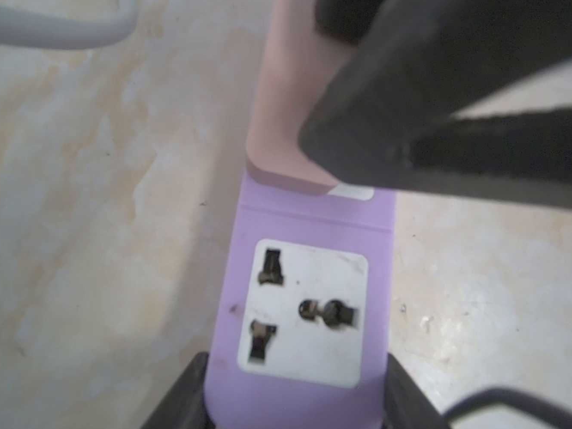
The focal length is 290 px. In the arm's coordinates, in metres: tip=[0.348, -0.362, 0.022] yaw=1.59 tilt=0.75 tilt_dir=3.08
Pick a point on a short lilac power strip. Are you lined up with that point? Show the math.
Short lilac power strip: at (259, 405)
Spot straight below the gripper: (280, 349)
Gap right in the picture ≈ -0.007 m
Gap up in the picture ≈ -0.005 m
Picture right, in the arm's axes = (cos(yaw), sin(yaw)) = (cos(1.59), sin(1.59)) = (-0.019, 1.000)
Picture up, in the arm's axes = (-sin(yaw), cos(yaw)) = (-1.000, -0.019)
Move = gap right × picture right + gap up × picture up = -0.007 × (-0.019, 1.000) + (-0.005) × (-1.000, -0.019) = (0.005, -0.007) m
Goal = tip + move = (0.348, -0.362) + (0.005, -0.007) = (0.353, -0.369) m
Length of the move = √(0.005² + (-0.007)²) = 0.009 m
Lined up (within 0.02 m)? 0.009 < 0.02, so yes
